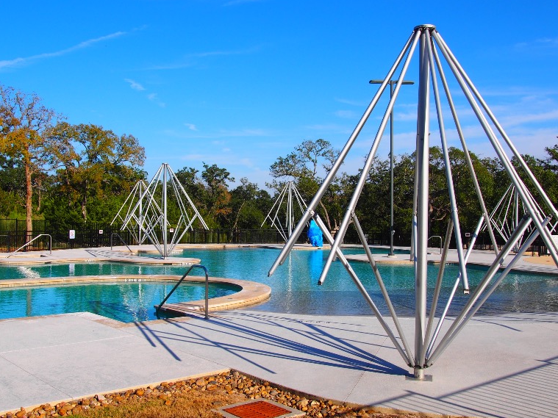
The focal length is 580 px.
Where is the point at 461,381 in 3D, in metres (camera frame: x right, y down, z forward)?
(1.93, 1.83, 6.07)

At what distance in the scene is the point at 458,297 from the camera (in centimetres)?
1374

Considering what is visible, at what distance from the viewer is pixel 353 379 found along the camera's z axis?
20.2 ft

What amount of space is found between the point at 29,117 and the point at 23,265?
13114 mm

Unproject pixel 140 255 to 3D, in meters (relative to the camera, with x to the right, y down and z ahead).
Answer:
(-6.42, 2.15, 26.67)

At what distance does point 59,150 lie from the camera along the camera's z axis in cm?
3590

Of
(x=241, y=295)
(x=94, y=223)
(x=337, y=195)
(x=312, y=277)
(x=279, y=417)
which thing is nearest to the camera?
(x=279, y=417)

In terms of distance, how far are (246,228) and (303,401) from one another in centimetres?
4360

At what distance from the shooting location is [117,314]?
1174cm

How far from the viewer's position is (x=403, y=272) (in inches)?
832

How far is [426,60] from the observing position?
608 cm

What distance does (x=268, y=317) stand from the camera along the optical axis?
1010 centimetres

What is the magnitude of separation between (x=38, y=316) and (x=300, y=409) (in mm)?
6160

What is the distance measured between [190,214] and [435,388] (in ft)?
122

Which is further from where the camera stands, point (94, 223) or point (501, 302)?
point (94, 223)

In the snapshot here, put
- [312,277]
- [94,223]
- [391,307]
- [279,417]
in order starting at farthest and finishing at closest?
[94,223]
[312,277]
[391,307]
[279,417]

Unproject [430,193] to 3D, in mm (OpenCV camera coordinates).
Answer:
(10274, -1037, 39264)

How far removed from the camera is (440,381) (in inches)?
239

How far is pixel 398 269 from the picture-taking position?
21.8m

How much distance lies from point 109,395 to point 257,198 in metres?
51.2

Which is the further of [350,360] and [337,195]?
[337,195]

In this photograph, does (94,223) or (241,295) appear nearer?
(241,295)

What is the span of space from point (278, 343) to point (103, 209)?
1170 inches
